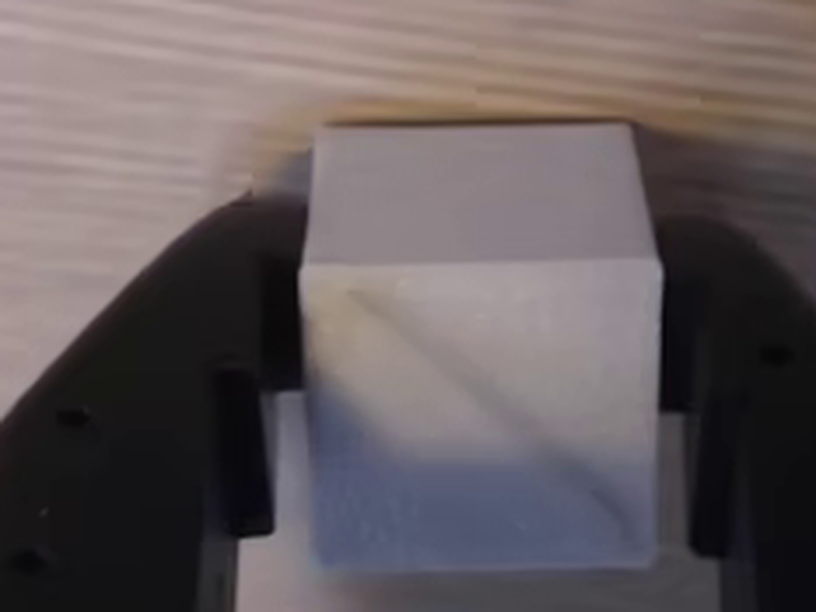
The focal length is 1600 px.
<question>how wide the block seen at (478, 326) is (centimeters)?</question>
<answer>2.6 centimeters</answer>
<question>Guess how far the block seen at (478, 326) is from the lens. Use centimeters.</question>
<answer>11.4 centimeters</answer>
